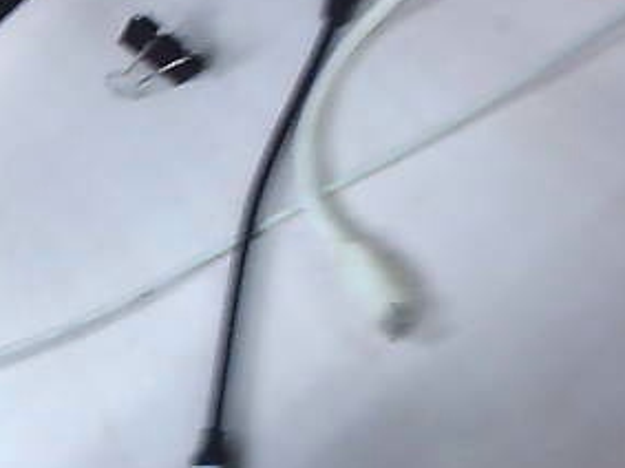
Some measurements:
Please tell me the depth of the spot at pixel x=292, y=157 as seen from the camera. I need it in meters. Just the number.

0.307

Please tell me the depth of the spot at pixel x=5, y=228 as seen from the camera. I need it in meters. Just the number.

0.356

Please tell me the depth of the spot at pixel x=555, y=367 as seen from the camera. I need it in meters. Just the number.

0.238

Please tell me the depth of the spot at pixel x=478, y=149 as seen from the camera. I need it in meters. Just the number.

0.279

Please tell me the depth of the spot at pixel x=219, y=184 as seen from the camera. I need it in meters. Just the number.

0.318

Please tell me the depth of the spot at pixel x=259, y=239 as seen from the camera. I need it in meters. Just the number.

0.298

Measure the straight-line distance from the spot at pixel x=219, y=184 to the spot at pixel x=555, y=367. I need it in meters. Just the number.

0.126

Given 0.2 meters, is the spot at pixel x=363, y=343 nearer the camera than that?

No

